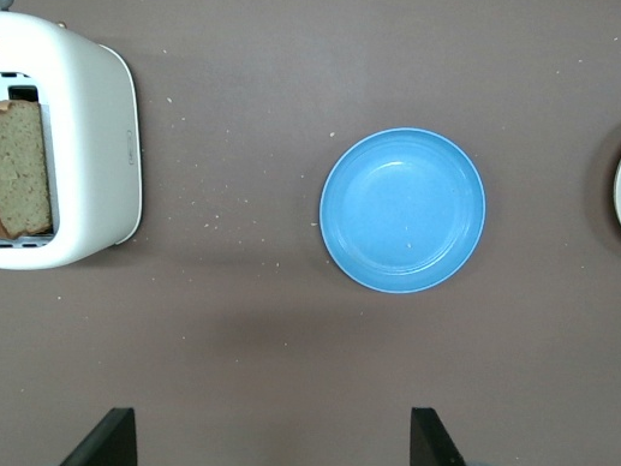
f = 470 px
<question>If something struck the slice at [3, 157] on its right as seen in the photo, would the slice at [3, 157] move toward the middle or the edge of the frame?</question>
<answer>the edge</answer>
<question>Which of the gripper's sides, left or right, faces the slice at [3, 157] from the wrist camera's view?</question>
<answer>left</answer>
